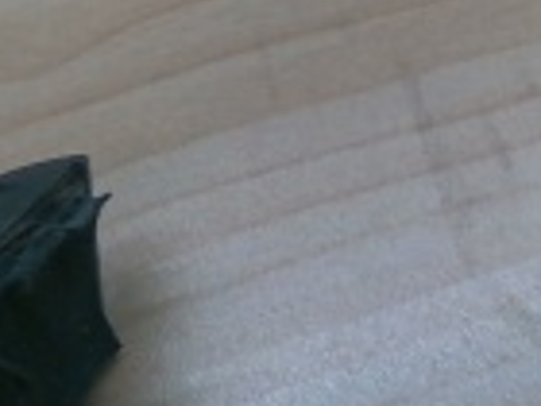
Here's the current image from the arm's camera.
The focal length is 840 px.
1. Work out whether the surface at [59, 210] or the surface at [496, 29] is the more distant one. Answer in a sentence.
Between the surface at [496, 29] and the surface at [59, 210], the one that lies farther from the camera is the surface at [496, 29].
2. What's the distance from my viewpoint to the surface at [376, 199]? Answer in a sentence.
Seen from the camera, the surface at [376, 199] lies at a depth of 4.3 inches.
3. How far into the scene is the surface at [484, 280], counting from the camera? Answer in a sentence.
By my estimate, the surface at [484, 280] is 4.1 inches from the camera.
4. What's the as-the-crow-flies distance from the surface at [376, 199] to the surface at [496, 29]? Answer in a sentence.
From the surface at [376, 199] to the surface at [496, 29] it is 1.3 inches.
5. Who's closer to the camera, the surface at [411, 133] or the surface at [63, 361]? Answer in a sentence.
In the comparison between the surface at [411, 133] and the surface at [63, 361], the closer to the camera is the surface at [63, 361].
6. In this picture, how far from the camera is the surface at [222, 384]? Answer in a sentence.
The distance between the camera and the surface at [222, 384] comes out to 4.1 inches.
